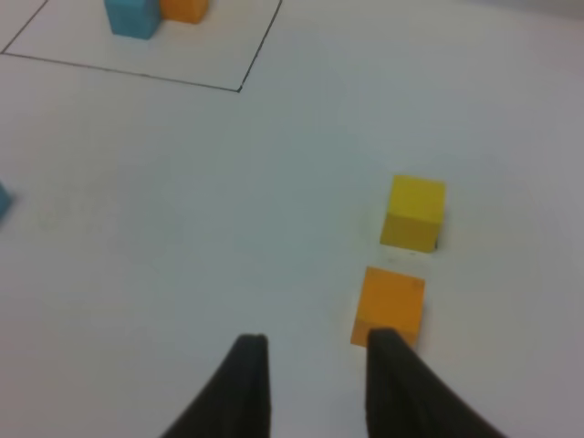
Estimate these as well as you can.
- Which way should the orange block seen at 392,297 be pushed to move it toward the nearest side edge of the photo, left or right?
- Right
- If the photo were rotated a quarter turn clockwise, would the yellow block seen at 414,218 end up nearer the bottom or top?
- Bottom
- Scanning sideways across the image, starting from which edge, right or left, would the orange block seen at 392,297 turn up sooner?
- Right
